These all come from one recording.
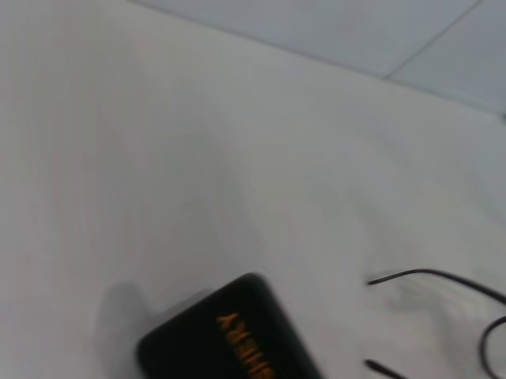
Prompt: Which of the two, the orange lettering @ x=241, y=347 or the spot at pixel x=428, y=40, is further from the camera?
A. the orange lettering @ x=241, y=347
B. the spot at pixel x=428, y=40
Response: B.

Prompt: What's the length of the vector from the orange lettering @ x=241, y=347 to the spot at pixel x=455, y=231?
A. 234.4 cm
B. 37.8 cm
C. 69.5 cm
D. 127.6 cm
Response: B.

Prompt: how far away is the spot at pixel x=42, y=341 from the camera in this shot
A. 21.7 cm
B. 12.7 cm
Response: A.

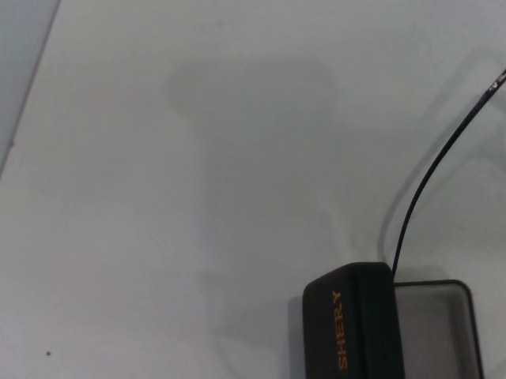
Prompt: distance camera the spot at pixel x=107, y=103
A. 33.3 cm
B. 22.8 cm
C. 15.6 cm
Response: A.

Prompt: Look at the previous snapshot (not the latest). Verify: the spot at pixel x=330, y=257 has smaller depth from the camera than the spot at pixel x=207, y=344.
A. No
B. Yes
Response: A.

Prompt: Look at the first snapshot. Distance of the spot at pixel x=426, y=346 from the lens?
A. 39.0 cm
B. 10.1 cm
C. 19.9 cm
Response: A.

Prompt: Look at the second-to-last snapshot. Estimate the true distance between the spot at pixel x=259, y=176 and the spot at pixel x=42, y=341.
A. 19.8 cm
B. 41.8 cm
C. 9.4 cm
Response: A.

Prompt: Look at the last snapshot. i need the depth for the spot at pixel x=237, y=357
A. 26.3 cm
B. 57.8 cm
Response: A.

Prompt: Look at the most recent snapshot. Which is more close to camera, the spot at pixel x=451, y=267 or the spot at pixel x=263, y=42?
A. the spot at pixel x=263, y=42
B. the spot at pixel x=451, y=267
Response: B.

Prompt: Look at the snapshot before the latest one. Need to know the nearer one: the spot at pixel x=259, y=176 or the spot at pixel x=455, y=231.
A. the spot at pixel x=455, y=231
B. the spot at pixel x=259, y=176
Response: B.

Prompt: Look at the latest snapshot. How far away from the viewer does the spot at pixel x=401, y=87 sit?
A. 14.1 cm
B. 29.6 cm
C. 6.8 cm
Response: B.

